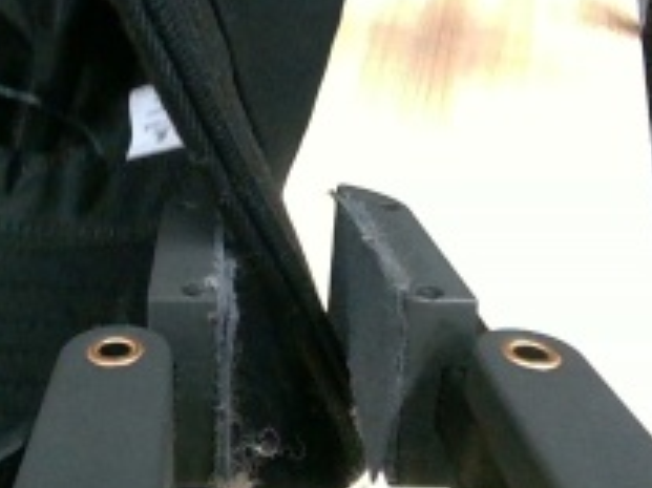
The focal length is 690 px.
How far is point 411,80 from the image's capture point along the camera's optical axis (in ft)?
0.88

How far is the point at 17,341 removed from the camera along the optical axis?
7.08 inches

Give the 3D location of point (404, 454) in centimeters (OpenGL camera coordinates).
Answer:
(0.9, -2.5, -8.6)

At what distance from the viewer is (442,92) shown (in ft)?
0.87

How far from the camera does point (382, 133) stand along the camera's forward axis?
0.819ft

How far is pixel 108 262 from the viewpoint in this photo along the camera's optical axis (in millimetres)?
198

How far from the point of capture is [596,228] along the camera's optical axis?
0.23 m

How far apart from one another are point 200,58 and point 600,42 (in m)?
0.25

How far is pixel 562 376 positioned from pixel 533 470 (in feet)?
0.04

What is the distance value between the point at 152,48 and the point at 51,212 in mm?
141

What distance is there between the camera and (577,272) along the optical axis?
0.22m

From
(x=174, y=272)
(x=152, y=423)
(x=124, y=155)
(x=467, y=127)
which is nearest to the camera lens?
(x=152, y=423)

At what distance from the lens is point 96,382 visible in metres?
0.07

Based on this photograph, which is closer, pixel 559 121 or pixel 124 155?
pixel 124 155

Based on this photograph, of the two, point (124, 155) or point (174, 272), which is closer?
point (174, 272)

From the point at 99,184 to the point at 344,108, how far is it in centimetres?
9.6

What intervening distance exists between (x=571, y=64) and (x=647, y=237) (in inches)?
3.31

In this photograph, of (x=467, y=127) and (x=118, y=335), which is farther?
(x=467, y=127)

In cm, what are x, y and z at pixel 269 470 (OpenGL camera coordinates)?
(-0.9, -3.5, -10.8)

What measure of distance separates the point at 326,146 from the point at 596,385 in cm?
18.1

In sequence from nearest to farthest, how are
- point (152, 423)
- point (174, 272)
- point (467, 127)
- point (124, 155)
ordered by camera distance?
1. point (152, 423)
2. point (174, 272)
3. point (124, 155)
4. point (467, 127)

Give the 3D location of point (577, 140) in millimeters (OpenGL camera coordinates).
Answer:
(88, 38, -258)

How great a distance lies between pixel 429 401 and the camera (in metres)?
0.08
